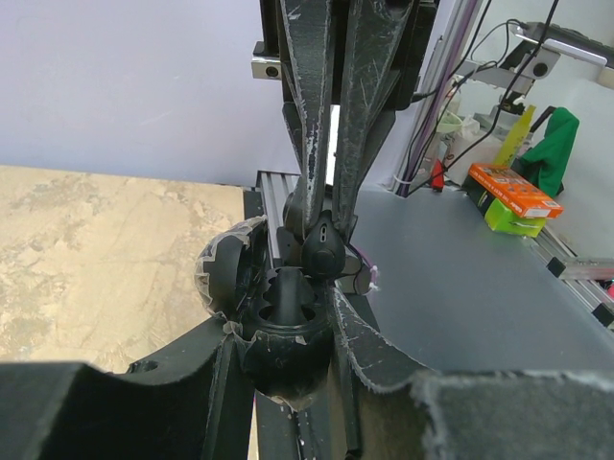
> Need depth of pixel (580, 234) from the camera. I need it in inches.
85.3
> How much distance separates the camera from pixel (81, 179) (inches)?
24.5
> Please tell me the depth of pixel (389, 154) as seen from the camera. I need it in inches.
30.4
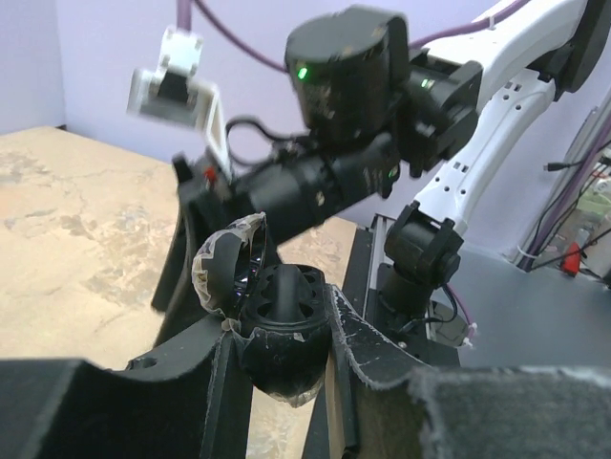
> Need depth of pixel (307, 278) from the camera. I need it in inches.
4.9
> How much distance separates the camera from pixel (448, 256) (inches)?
17.0
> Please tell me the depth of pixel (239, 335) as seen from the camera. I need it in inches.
3.7
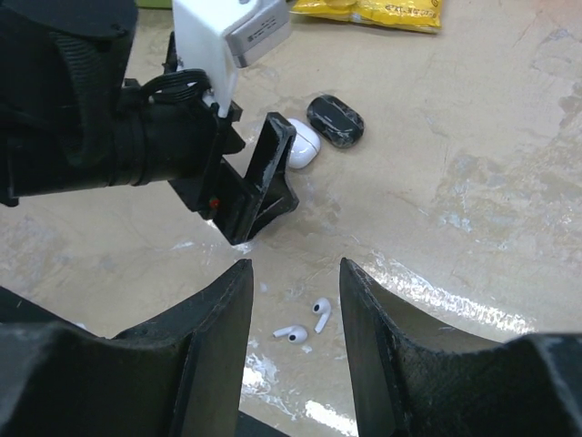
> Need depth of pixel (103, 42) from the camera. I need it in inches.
5.5
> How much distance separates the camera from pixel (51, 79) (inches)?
5.6
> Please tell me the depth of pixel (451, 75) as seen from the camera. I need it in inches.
14.7
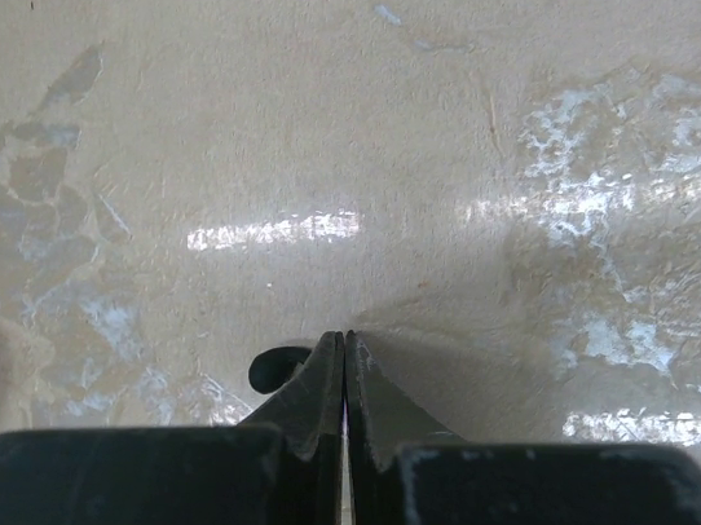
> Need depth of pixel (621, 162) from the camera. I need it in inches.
5.1
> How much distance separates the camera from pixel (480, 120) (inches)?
5.5
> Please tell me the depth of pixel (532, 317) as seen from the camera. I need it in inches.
5.4
